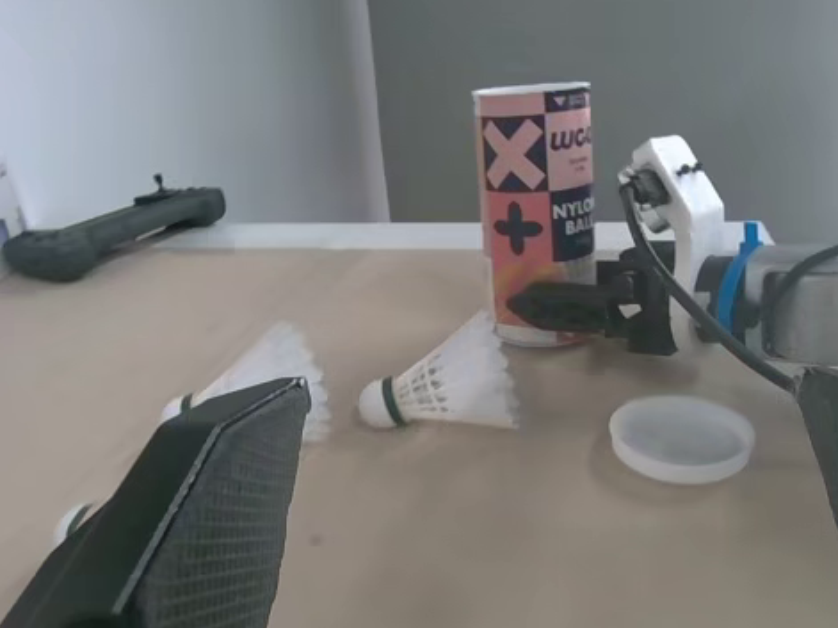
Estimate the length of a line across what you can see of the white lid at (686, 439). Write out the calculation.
Actual size ≈ 6.9 cm
Opposite edges: (612, 439), (753, 439)
Size in the image = 753 - 612 = 141 px
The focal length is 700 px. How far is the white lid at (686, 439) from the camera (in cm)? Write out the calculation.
Distance from the camera = focal length * actual size / size in the image = 700 * 6.9 / 141 = 34.3 cm
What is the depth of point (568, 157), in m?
0.43
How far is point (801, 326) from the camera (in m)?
0.35
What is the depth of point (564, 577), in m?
0.28
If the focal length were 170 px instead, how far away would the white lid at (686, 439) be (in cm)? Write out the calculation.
Distance from the camera = focal length * actual size / size in the image = 170 * 6.9 / 141 = 8.3 cm
